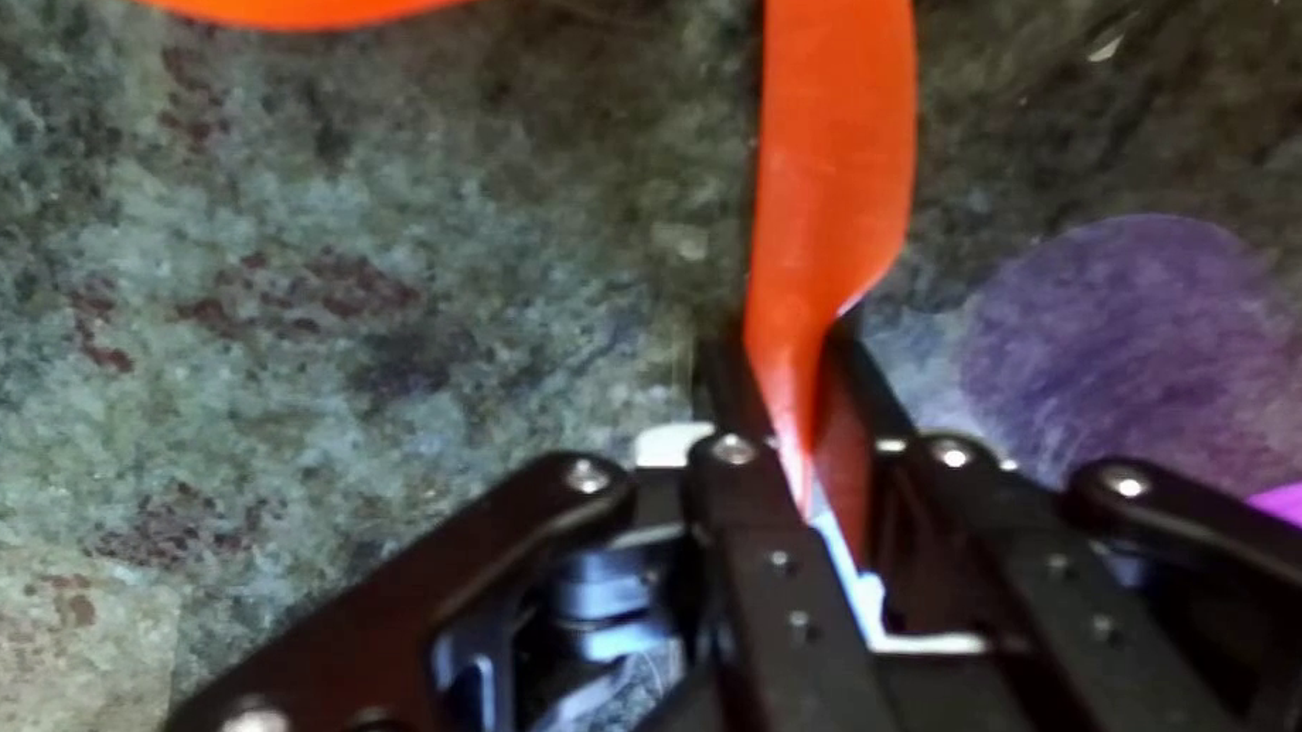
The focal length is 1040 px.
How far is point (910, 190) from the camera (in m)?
0.155
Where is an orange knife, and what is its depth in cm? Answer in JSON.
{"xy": [837, 75], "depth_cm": 14.8}
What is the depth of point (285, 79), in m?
0.156
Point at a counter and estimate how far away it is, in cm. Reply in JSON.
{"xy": [312, 245], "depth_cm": 16.8}
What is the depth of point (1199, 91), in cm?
14.6
